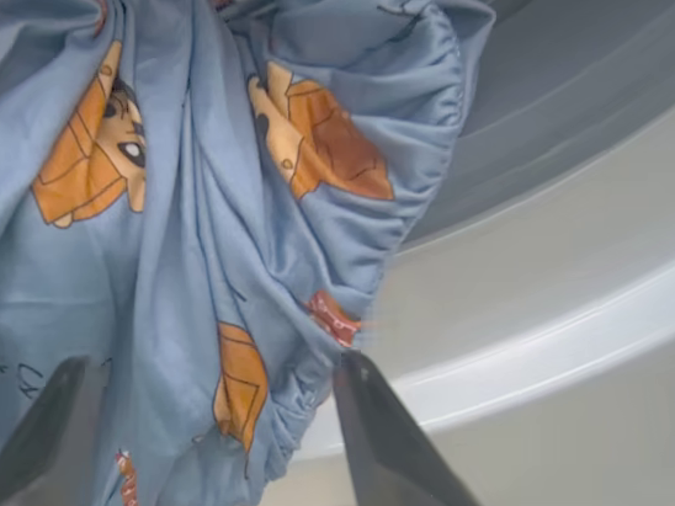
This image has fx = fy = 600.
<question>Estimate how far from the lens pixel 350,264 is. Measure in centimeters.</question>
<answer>I'd estimate 14.0 cm.</answer>
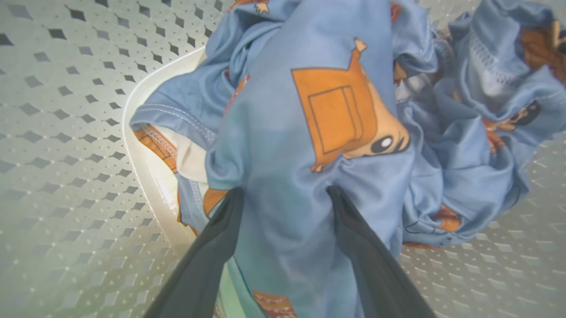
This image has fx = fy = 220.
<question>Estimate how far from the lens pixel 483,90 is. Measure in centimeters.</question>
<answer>I'd estimate 12.6 cm.</answer>
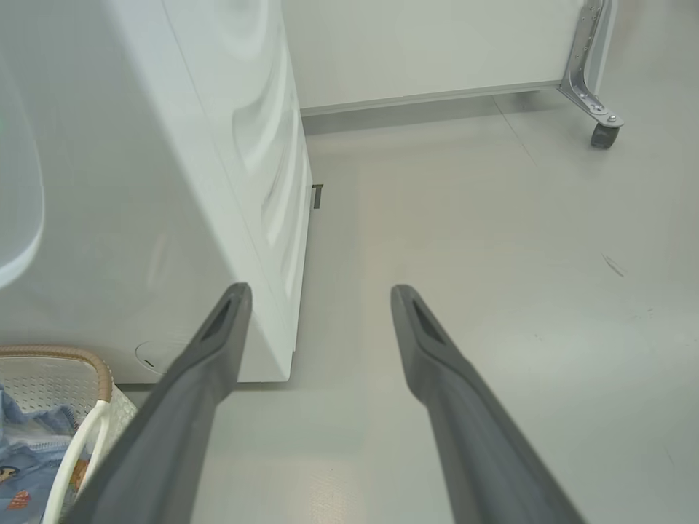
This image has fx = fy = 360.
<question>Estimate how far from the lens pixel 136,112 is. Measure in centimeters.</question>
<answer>I'd estimate 19.2 cm.</answer>
